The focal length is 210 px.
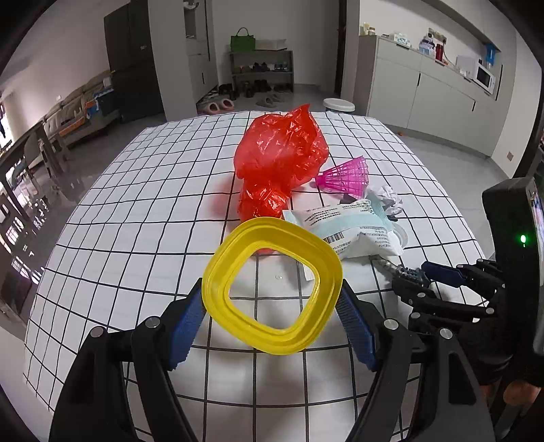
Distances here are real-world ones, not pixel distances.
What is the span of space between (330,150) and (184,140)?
0.298 metres

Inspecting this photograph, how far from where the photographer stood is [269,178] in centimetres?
19.5

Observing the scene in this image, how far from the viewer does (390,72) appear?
1.037m

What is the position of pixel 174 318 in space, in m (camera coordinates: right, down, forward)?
(-0.042, 0.039, 0.075)

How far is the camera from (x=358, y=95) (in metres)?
1.394

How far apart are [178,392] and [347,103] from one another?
5.948 ft

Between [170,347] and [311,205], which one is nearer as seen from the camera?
[170,347]

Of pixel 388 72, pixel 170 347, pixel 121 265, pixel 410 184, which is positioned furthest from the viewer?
pixel 388 72

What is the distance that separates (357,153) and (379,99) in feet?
4.634

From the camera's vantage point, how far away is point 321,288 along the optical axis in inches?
4.47

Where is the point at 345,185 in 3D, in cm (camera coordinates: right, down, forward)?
(9.3, -5.4, 24.9)

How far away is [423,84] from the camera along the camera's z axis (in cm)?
103.9

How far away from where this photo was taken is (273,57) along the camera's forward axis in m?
2.044

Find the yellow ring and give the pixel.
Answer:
(272, 286)

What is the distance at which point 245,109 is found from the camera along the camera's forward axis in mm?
1785

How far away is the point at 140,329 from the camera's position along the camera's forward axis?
6.4 cm

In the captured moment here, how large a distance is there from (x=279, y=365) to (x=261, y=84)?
113.91 inches

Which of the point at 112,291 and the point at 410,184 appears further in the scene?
the point at 410,184
